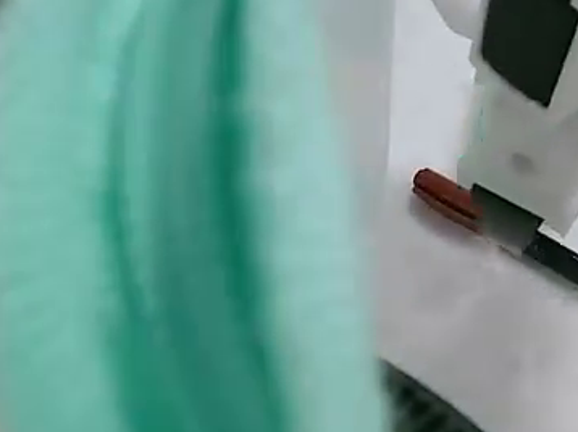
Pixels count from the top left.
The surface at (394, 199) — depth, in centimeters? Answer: 31.8 cm.
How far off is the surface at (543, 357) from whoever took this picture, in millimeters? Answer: 259 mm.
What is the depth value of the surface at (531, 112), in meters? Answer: 0.184 m.
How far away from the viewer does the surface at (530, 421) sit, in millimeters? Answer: 244 mm.
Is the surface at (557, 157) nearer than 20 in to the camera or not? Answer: Yes.
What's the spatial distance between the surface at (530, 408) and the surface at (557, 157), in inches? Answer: 3.9 in.
